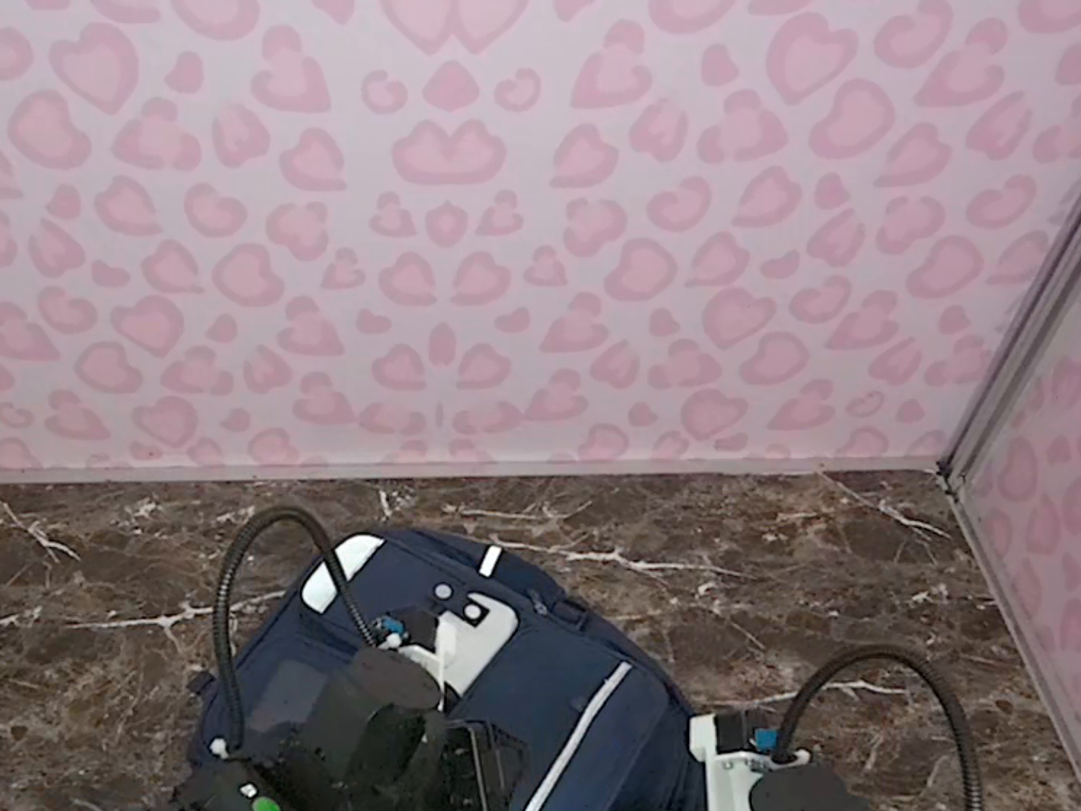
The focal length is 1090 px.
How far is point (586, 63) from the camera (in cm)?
92.6
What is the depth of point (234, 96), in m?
0.943
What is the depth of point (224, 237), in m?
1.044
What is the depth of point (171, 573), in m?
1.149
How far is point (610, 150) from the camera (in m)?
0.985
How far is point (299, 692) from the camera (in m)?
0.947
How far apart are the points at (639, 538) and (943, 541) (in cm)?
32.5
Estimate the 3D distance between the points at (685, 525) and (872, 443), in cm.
26.8
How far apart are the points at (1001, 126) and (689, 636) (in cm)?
53.5
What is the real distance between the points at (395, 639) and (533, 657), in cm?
30.9
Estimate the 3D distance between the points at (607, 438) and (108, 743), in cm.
64.7
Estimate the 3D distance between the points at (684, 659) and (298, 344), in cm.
50.9
